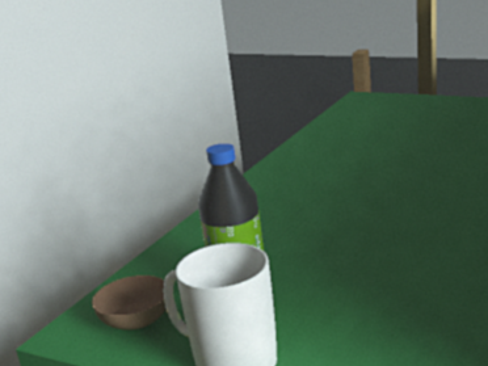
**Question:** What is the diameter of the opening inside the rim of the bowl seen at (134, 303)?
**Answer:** approximately 3 in

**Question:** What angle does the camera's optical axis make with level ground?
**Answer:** approximately 22°

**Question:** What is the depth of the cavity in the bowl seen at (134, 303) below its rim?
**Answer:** approximately 1 in

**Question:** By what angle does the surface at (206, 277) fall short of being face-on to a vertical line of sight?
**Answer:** approximately 89°

